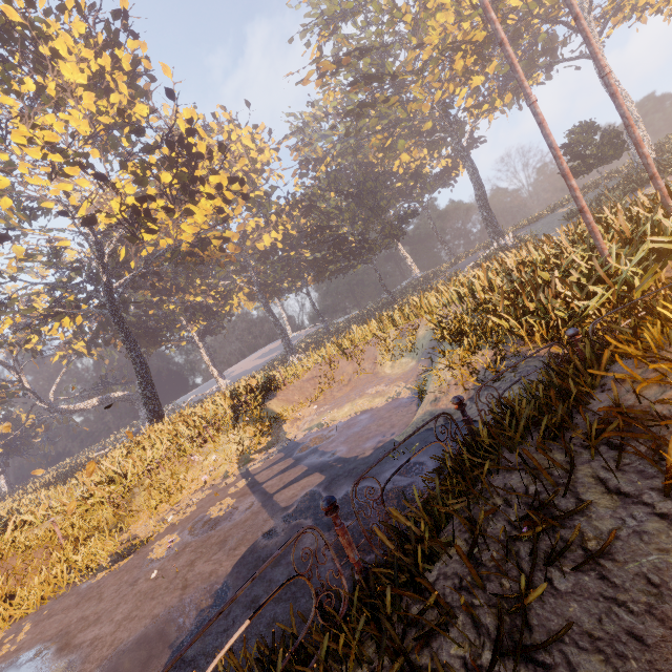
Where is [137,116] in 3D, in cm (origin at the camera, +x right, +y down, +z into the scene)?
(-1549, -1712, 2616)

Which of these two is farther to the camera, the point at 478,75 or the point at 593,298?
the point at 478,75

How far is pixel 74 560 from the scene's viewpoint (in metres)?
9.34

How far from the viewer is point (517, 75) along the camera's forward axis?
725cm

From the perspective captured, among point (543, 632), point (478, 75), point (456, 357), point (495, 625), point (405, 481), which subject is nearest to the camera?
point (543, 632)

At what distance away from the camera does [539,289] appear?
317 inches

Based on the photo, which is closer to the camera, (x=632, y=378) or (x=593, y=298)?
(x=632, y=378)

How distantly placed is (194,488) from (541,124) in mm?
14339

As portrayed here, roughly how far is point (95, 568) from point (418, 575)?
406 inches

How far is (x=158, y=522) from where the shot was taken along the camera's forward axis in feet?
33.0

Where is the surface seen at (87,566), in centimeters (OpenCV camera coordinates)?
(-643, 596, 870)

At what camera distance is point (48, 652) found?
566 cm

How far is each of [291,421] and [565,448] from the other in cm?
1238

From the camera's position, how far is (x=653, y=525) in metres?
2.00

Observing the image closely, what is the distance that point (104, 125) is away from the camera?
26.2 metres

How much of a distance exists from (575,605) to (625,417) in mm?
1402

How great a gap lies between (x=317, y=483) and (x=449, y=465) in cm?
462

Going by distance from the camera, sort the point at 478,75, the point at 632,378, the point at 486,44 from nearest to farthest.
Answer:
the point at 632,378 < the point at 486,44 < the point at 478,75

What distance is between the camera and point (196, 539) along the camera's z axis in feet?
24.4

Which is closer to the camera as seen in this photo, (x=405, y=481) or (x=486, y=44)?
(x=405, y=481)

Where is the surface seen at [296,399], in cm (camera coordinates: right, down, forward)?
(-182, 294, 1554)

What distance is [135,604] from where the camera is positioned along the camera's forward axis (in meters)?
5.88

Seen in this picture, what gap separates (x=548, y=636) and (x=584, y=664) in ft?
0.55
